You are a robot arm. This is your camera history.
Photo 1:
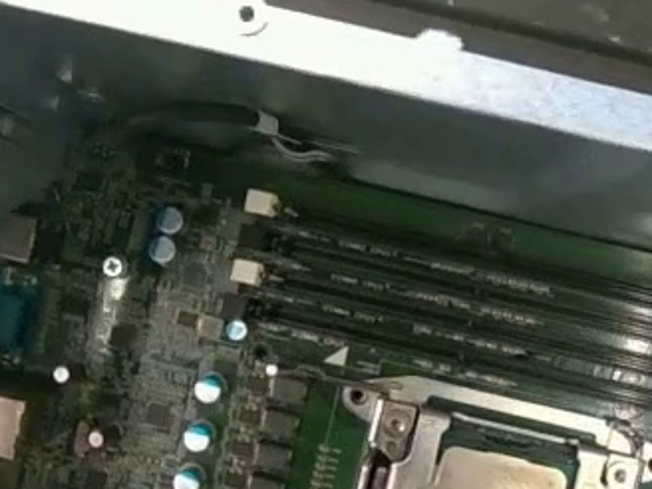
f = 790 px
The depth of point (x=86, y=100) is 193 mm.
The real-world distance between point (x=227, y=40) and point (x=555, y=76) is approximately 39 mm.
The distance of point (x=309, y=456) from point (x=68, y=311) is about 86 mm.
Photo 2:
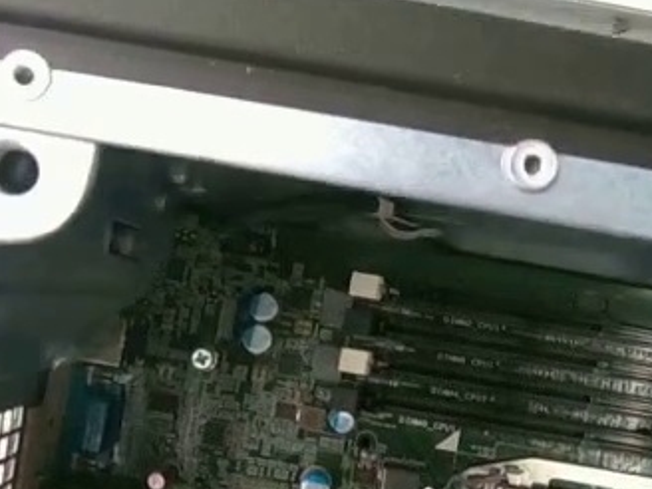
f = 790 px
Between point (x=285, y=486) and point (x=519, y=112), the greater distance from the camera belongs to point (x=285, y=486).
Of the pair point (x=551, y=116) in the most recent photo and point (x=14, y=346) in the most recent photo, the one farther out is point (x=14, y=346) in the most recent photo.
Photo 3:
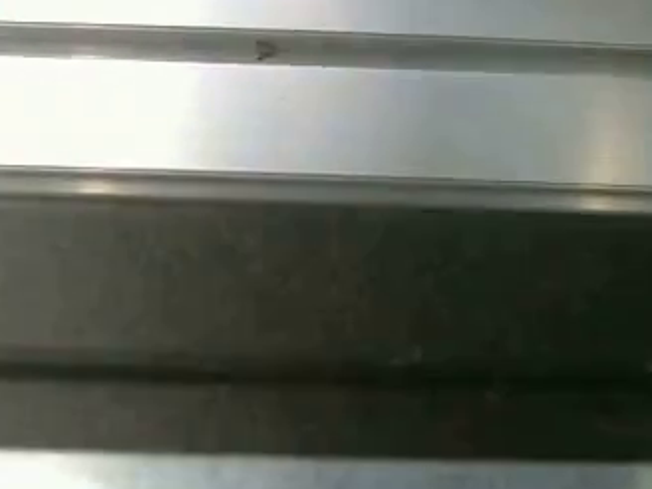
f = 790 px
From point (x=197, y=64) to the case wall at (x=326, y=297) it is 188 mm.
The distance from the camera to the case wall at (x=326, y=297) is 44 mm.
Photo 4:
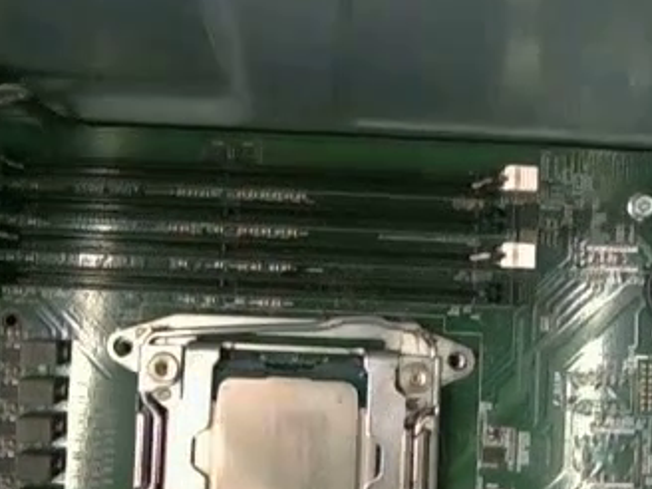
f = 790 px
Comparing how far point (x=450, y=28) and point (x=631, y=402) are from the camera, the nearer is point (x=450, y=28).
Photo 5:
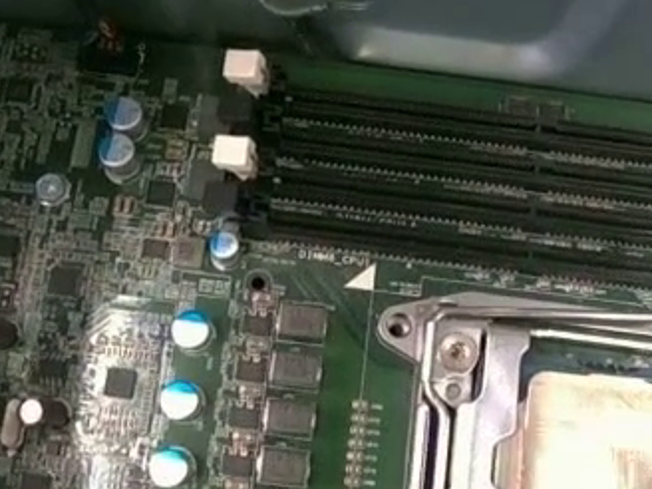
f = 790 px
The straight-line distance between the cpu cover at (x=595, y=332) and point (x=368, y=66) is 81 mm.
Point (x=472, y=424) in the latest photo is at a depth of 164 mm.
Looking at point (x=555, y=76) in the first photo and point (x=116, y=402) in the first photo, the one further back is point (x=116, y=402) in the first photo.
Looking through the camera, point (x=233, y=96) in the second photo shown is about 77 mm away.
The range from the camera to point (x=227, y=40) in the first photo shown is 94 mm.
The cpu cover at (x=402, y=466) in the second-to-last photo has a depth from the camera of 212 mm.
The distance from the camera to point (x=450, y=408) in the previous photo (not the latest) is 221 mm.
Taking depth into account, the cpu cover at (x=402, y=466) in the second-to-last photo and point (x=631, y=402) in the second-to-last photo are 69 mm apart.
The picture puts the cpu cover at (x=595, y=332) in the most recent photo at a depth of 173 mm.
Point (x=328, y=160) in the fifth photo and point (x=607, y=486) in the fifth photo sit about 93 mm from each other.
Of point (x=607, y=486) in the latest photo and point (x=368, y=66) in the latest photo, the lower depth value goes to point (x=607, y=486) in the latest photo.
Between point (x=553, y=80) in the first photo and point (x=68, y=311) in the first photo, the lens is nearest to point (x=553, y=80) in the first photo.
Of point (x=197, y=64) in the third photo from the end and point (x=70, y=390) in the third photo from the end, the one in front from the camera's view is point (x=70, y=390) in the third photo from the end.
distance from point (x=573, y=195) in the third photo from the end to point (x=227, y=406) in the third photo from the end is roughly 193 mm
